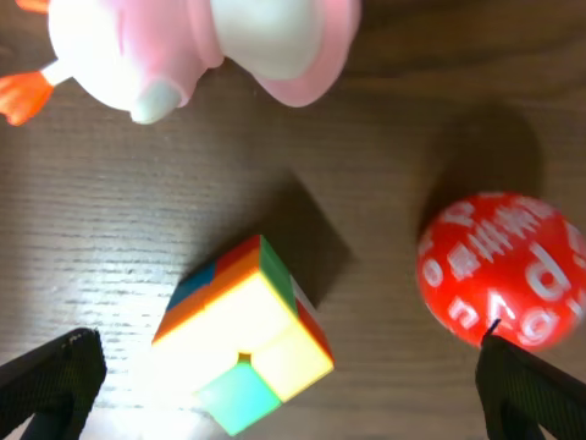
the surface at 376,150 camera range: 18.2 cm
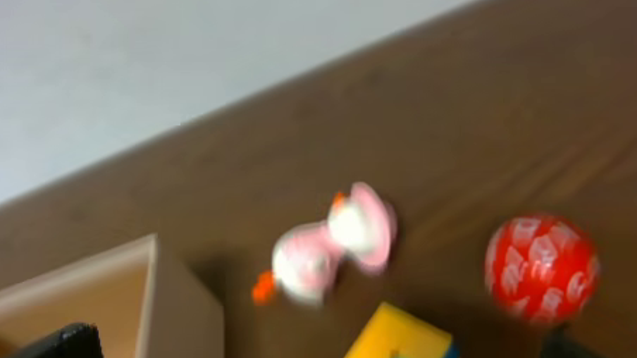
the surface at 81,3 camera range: 52.6 cm
